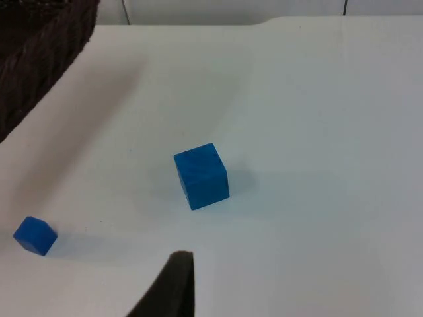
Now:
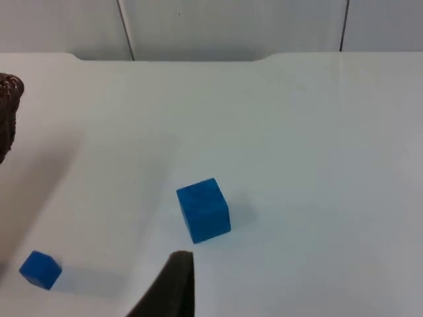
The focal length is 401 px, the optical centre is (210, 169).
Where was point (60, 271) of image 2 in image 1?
[56, 236]
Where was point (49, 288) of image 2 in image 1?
[44, 254]
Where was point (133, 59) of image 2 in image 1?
[128, 23]
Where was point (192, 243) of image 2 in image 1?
[189, 209]
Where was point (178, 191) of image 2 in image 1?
[175, 156]
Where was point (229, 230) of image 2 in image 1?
[228, 196]
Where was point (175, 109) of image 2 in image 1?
[172, 75]
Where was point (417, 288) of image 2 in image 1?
[419, 253]
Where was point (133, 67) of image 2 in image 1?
[129, 31]
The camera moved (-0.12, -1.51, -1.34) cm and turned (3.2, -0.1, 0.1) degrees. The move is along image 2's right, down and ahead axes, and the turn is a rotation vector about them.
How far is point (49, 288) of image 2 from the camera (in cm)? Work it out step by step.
In image 1: (44, 254)
Lens distortion: small
With the camera's turn undone = (44, 254) rotated by (-3.2, 0.1, -0.1) degrees = (43, 278)
Parallax in y = 278 - 288 = -10 px
Pixels from centre = 278 - 169 = 109 px
Depth = (focal length · move down - pixels from centre · move ahead) / parallax = (401 · (-1.51) - 109 · (-1.34)) / (-10) = (-605.51 - (-146.06)) / (-10) = -459.45 / (-10) = 45.9 cm
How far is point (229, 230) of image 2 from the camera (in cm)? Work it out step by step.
In image 1: (228, 196)
Lens distortion: small
With the camera's turn undone = (228, 196) rotated by (-3.2, 0.1, -0.1) degrees = (229, 219)
Parallax in y = 219 - 230 = -11 px
Pixels from centre = 219 - 169 = 50 px
Depth = (focal length · move down - pixels from centre · move ahead) / parallax = (401 · (-1.51) - 50 · (-1.34)) / (-11) = (-605.51 - (-67)) / (-11) = -538.51 / (-11) = 49.0 cm
